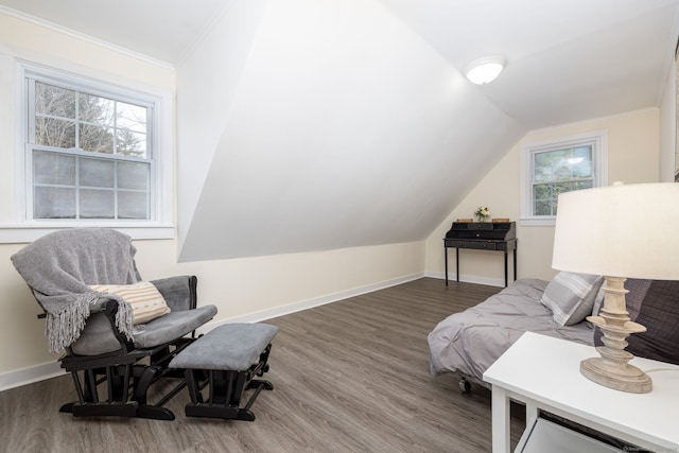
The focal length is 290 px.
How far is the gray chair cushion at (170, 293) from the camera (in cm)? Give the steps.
Opposite edges: (150, 280), (189, 280)
Physical size ≈ 29.1 cm
Size in pixels = 189 − 150 = 39 px
Depth = focal length × physical size / size in pixels = 290 × 29.1 / 39 = 216.4 cm
